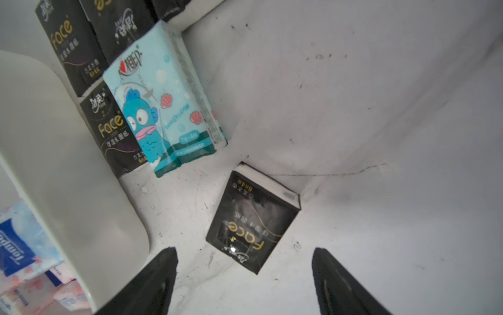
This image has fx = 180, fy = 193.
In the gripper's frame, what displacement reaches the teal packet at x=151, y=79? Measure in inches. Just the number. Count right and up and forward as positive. (-2.2, 3.1, 2.0)
